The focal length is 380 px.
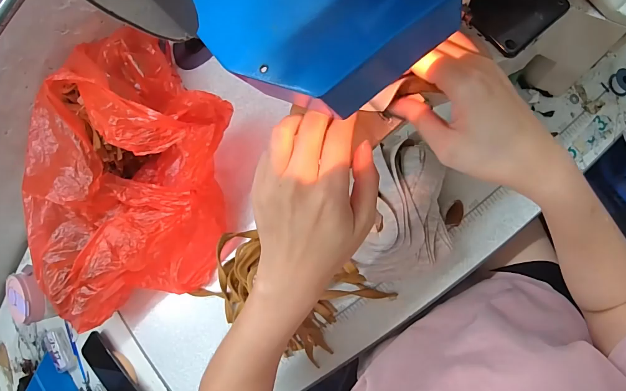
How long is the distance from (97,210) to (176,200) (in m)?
0.12

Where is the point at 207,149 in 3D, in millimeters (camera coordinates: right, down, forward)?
(-109, -49, 384)

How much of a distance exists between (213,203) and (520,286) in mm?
403

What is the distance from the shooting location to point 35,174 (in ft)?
1.41

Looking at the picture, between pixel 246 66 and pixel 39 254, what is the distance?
0.48 metres

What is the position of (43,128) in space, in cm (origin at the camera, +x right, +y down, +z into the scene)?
(-36.0, -9.5, 41.3)

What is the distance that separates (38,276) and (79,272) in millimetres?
107

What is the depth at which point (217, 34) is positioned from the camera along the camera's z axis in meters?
0.17

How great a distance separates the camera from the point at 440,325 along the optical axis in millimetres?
395

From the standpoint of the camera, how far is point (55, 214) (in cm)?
45.5

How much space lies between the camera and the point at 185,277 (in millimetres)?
492

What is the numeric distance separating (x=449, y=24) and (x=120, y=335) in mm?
642

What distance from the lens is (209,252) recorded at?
0.49 meters

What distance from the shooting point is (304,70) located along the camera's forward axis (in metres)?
0.16

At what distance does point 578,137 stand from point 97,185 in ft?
1.91

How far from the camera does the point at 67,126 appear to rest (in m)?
0.39

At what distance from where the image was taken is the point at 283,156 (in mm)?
238

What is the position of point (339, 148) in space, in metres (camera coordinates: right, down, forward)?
(0.016, -0.030, 0.239)
